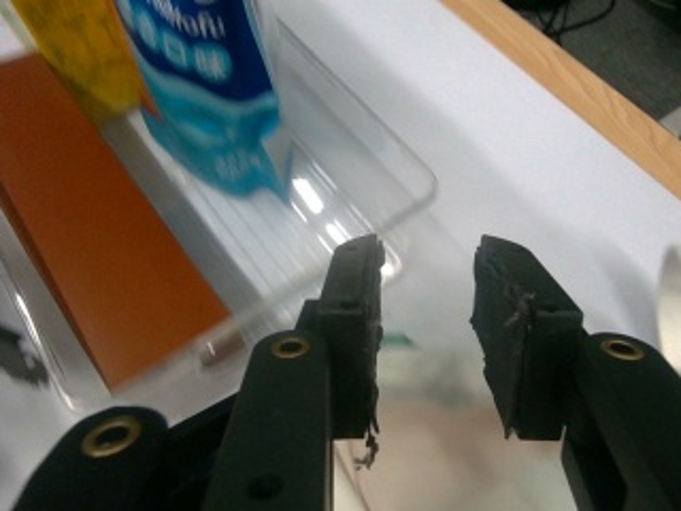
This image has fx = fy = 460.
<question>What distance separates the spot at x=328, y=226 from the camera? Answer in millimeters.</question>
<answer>Approximately 274 mm</answer>
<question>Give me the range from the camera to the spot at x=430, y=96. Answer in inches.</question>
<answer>Approximately 13 in</answer>
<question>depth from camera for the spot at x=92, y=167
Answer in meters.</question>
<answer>Approximately 0.21 m</answer>
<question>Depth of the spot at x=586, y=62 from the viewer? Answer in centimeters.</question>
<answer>Approximately 130 cm</answer>
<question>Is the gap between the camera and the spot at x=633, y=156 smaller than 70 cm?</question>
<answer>Yes</answer>
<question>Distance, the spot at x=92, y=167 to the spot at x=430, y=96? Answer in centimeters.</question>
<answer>Approximately 22 cm</answer>
